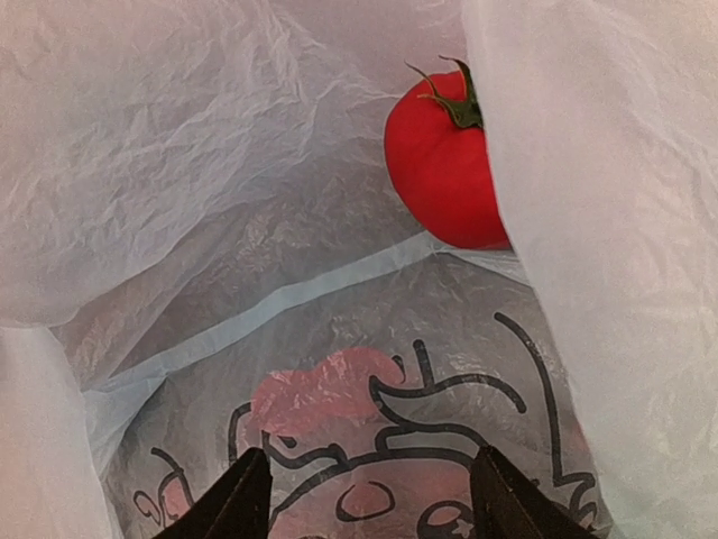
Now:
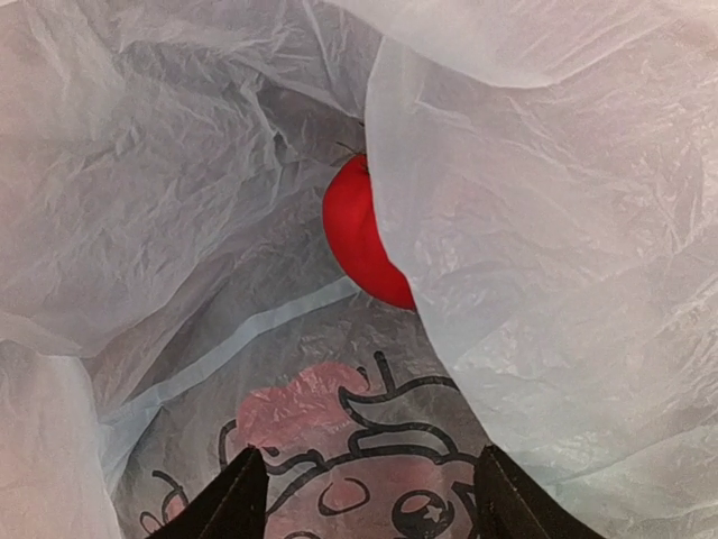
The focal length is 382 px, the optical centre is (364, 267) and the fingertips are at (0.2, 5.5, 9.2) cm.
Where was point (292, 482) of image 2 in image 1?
[308, 479]
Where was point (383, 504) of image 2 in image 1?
[408, 514]
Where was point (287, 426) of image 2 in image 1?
[308, 414]
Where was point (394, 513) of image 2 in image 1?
[420, 525]
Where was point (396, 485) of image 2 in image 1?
[425, 493]
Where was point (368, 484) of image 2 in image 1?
[394, 490]
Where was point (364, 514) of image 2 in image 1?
[386, 523]
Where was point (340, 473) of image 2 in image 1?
[363, 474]
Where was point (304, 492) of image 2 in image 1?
[321, 491]
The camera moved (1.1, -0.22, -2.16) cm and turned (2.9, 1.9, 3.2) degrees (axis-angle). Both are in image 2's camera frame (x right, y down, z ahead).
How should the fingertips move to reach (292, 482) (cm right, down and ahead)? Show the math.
In image 1: (308, 479)
Lens distortion: too large to triangulate
Depth by eye ≈ 15.3 cm
Right of the camera ≈ -3.3 cm
Down from the camera ≈ 9.8 cm
From the fingertips = (right, down, depth) − fingertips = (-3.3, 9.8, 15.3) − (0.2, 5.5, 9.2) = (-3.5, 4.3, 6.1) cm
Between the fingers? no
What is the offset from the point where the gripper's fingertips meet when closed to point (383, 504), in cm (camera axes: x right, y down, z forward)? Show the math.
In image 1: (408, 514)
Lens distortion: large, but it mostly cancels out here
With the camera's turn undone = (408, 514) rotated by (-2.9, -1.9, -3.2) degrees = (411, 539)
Parallax in y = 539 − 504 = 35 px
Pixels from centre = 539 − 267 = 272 px
Depth = (focal length × move down − pixels from centre × move ahead) / parallax = (382 × (-0.22) − 272 × (-2.16)) / 35 = (-84.04 − (-587.52)) / 35 = 503.48 / 35 = 14.4 cm
Right of the camera ≈ 0.8 cm
Down from the camera ≈ 10.3 cm
From the fingertips = (right, down, depth) − fingertips = (0.8, 10.3, 14.4) − (0.2, 5.5, 9.2) = (0.6, 4.8, 5.2) cm
Between the fingers? no
